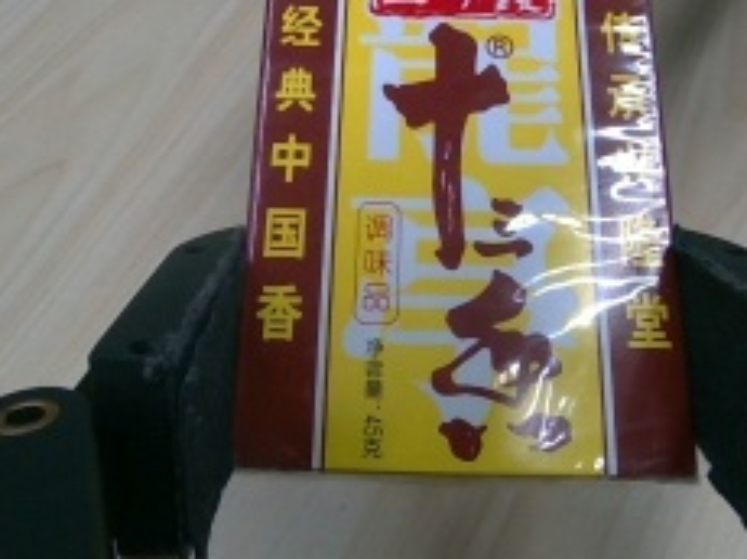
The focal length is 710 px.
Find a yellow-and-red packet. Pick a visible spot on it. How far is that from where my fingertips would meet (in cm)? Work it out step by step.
Where the fingertips would meet: at (453, 281), depth: about 11.4 cm
Yellow-and-red packet: at (462, 346), depth: about 8.3 cm
Forward = object depth - fingertip depth = 8.3 - 11.4 = -3.1 cm
Right of the fingertips: about -0.1 cm
Down from the fingertips: about 0.6 cm
Total distance = sqrt(forward^2 + right^2 + down^2) = sqrt((-3.1)^2 + (-0.1)^2 + 0.6^2) = 3.2 cm
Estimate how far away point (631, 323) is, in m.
0.08
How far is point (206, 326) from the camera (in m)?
0.07
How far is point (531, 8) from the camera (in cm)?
9.4
